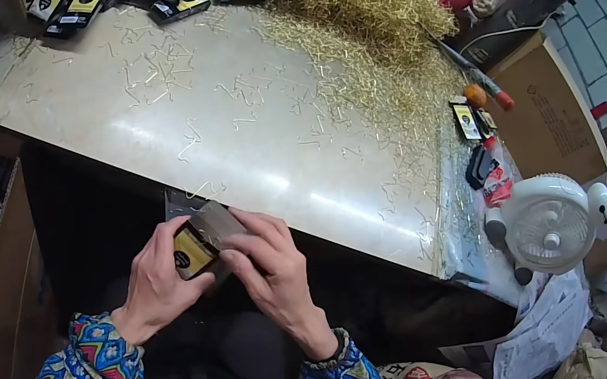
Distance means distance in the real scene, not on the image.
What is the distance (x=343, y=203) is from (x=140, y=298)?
1.012ft

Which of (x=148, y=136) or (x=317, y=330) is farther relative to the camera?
(x=148, y=136)

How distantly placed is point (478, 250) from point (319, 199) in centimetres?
36.9

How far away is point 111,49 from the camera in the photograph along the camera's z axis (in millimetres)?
415

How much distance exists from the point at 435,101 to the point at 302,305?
1.799 ft

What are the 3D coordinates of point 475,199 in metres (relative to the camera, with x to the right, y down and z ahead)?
(0.375, 0.017, 0.649)

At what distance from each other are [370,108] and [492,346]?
656 millimetres

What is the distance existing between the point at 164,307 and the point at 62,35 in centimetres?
44.0

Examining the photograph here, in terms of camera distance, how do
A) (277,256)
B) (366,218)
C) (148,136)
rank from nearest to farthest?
(277,256)
(148,136)
(366,218)

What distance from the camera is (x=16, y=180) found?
0.342 m

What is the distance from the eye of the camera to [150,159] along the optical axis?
390mm

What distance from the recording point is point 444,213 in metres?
0.581

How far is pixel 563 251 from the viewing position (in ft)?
1.830

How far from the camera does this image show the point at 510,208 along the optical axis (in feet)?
1.890

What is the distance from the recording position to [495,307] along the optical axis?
802 mm

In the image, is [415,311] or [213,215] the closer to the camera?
[213,215]

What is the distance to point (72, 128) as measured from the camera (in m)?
0.356

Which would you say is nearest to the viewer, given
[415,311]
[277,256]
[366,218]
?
[277,256]

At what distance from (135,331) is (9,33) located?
52.6 centimetres

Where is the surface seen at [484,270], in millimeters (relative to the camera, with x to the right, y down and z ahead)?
(364, 152, 573)

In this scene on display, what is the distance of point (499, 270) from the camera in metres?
0.602

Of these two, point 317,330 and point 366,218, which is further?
point 366,218

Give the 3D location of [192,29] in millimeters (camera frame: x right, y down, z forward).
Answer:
(-176, -271, 485)
